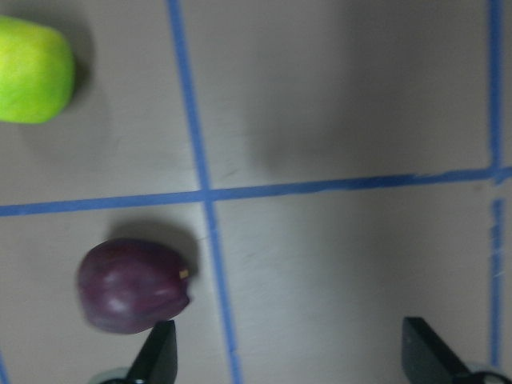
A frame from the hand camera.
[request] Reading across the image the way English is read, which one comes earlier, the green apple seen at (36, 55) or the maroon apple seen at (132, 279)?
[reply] the green apple
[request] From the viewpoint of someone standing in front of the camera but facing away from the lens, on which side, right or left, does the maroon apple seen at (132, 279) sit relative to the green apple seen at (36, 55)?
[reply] right
